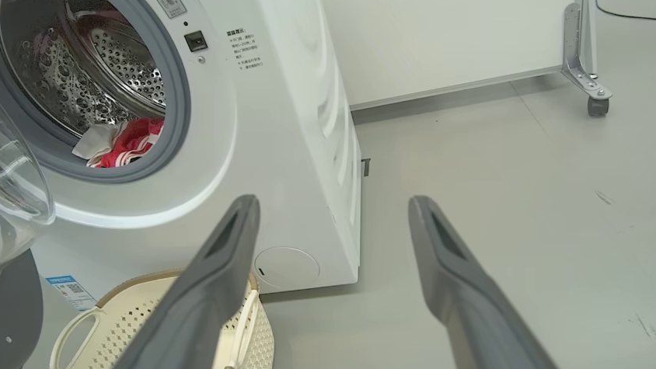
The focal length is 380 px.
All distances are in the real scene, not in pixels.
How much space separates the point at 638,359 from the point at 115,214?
78.2cm

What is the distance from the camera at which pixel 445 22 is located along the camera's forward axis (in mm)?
999

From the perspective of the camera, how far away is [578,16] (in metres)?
0.976

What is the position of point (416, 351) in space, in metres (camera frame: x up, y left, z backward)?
(-0.251, -0.133, -0.572)

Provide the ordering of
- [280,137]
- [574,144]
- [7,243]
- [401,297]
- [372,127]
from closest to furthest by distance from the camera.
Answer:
[7,243]
[280,137]
[401,297]
[574,144]
[372,127]

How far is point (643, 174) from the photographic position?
764 mm

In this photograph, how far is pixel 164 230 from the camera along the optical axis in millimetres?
610

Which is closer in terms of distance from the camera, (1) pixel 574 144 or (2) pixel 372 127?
(1) pixel 574 144

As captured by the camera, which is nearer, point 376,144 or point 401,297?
point 401,297

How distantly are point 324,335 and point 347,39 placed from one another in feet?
2.481

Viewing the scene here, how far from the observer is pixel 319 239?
609 millimetres

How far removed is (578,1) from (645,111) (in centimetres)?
31.0

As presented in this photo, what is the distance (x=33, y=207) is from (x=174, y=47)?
0.236 metres

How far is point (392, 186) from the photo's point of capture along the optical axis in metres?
0.933

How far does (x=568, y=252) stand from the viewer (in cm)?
65.5

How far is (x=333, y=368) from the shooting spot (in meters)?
0.581

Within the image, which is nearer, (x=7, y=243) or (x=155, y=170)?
(x=7, y=243)

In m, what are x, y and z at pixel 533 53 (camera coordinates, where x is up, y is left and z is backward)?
(0.344, -0.538, -1.036)

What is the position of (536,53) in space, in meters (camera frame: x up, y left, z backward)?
(0.344, -0.546, -1.036)

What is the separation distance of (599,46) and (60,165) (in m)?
1.529

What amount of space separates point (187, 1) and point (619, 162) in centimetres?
86.3

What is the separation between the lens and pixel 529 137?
965 mm

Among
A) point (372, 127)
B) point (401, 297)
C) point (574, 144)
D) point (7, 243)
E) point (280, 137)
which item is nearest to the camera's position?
point (7, 243)
